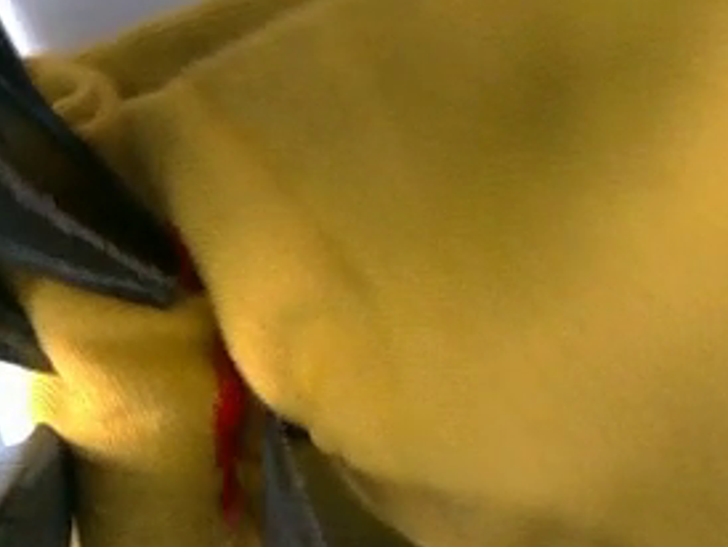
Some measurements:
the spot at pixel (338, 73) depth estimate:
0.109 m
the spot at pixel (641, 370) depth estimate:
0.103 m
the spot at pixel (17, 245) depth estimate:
0.104 m
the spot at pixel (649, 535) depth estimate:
0.110 m
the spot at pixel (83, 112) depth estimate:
0.123 m
